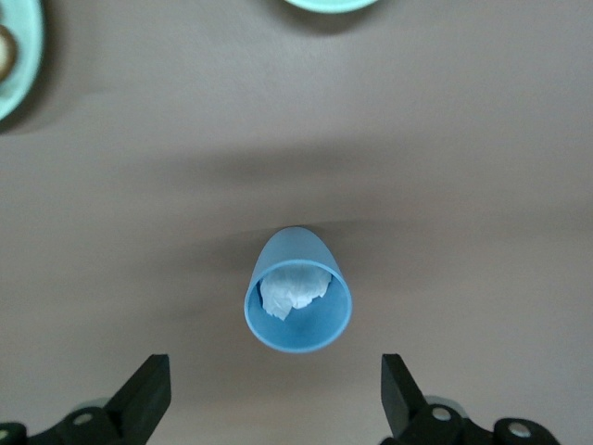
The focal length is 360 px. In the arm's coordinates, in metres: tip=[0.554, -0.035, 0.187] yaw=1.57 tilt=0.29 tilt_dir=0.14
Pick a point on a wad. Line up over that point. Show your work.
Wad: pixel (296, 290)
Where the gripper would land: (278, 264)
Offset right in the picture ≈ 0.013 m
Offset up in the picture ≈ -0.049 m
Picture right, in the arm's axes = (cos(yaw), sin(yaw)) = (cos(1.57), sin(1.57)) = (0.001, 1.000)
Picture up, in the arm's axes = (-sin(yaw), cos(yaw)) = (-1.000, 0.001)
Move = offset right × picture right + offset up × picture up = 0.013 × (0.001, 1.000) + (-0.049) × (-1.000, 0.001) = (0.049, 0.013) m
Target = tip + move = (0.554, -0.035) + (0.049, 0.013) = (0.603, -0.022) m
Length of the move = √(0.049² + 0.013²) = 0.051 m
Lined up to begin with (within 0.02 m)? 0.051 ≥ 0.02, so no
